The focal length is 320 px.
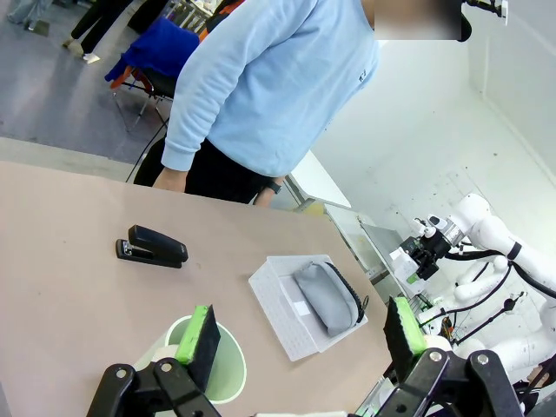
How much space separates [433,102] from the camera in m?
2.956

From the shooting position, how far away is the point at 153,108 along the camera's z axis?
2.468 metres

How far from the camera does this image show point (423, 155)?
10.370ft

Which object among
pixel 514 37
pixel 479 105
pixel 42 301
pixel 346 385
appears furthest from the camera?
pixel 479 105

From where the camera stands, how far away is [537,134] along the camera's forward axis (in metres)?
2.237

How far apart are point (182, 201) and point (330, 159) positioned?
267.6 cm

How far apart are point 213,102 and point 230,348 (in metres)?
0.461

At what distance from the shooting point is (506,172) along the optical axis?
102.25 inches

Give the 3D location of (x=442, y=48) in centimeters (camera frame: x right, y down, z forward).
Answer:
(151.1, -152.3, 235.4)

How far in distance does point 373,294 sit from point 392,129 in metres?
2.474

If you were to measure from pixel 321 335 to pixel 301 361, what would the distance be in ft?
0.415

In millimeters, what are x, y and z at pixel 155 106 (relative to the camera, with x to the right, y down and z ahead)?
(-1077, -932, 2498)

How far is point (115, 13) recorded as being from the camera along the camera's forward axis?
175.7 cm

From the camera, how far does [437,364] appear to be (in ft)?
0.285

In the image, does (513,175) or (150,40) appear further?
(513,175)

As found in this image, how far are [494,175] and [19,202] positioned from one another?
3.490 metres

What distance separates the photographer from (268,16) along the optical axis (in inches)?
20.38

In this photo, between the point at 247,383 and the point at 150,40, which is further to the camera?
the point at 150,40

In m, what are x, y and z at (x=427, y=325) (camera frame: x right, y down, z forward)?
(0.937, 0.703, 1.745)

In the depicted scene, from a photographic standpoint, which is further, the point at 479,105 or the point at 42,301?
the point at 479,105

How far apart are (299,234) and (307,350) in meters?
0.457

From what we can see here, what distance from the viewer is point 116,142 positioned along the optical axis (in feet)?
6.109

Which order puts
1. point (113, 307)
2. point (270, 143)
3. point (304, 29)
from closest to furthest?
point (113, 307)
point (304, 29)
point (270, 143)
